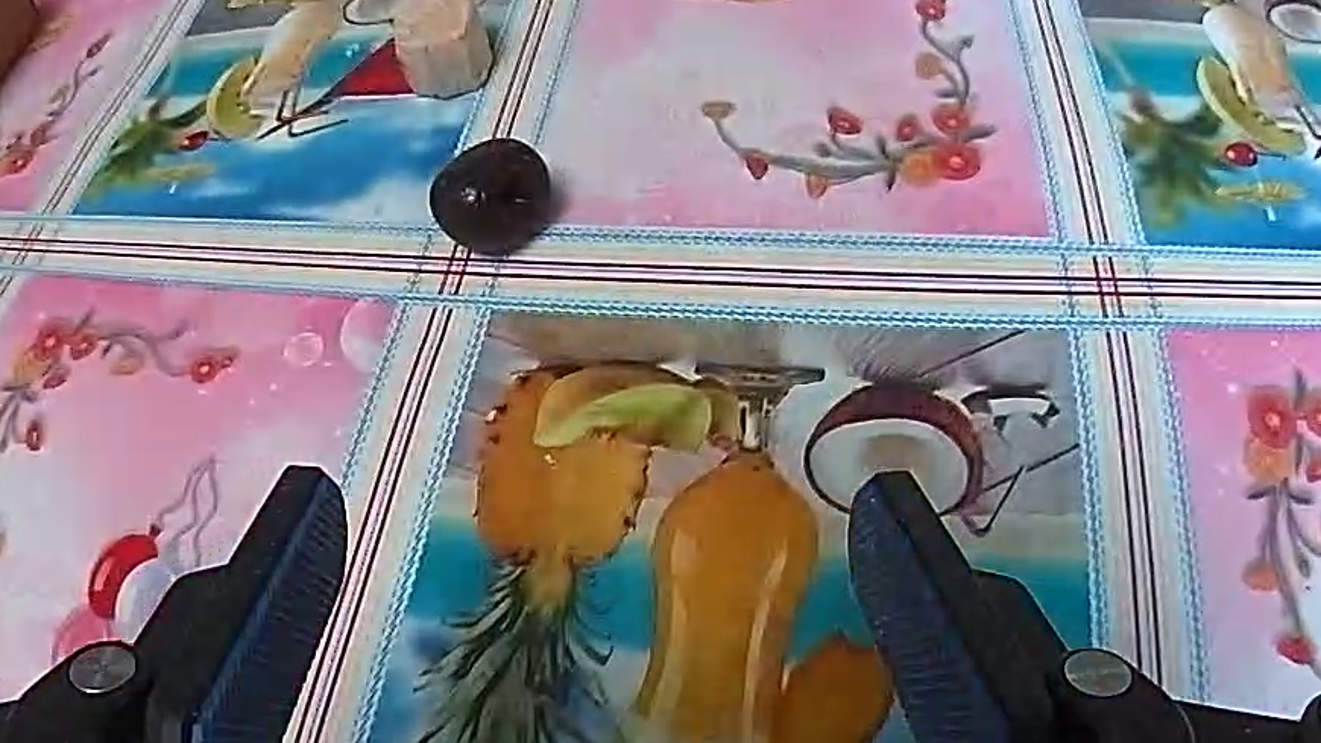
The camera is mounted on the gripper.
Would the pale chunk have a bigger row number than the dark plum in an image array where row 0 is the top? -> no
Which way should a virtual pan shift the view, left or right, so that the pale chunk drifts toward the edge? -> right
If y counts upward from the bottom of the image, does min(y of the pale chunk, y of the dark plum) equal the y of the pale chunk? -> no
